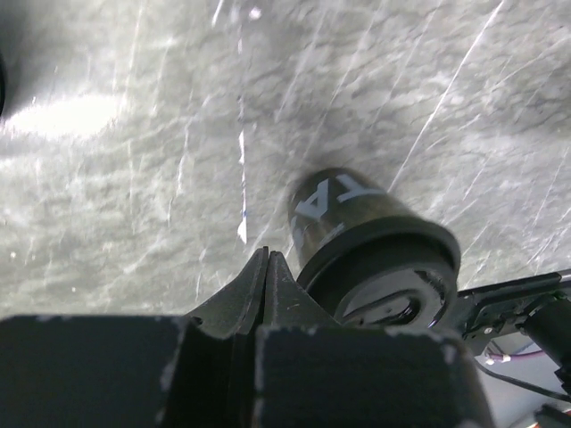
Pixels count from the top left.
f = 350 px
> Less than 30 centimeters between the lens and the surface at column 122, row 30?
a. Yes b. No
a.
> Given 30 centimeters, is the surface at column 302, row 274 nearer the camera than that?
a. No b. Yes
b.
> Check if the surface at column 426, row 239 is closer to camera than the surface at column 520, row 282.
a. No b. Yes
b.
> Please determine how far apart the surface at column 324, row 286 and the surface at column 426, row 239 are.
a. 2.2 centimeters b. 8.2 centimeters c. 5.3 centimeters d. 3.4 centimeters
c.
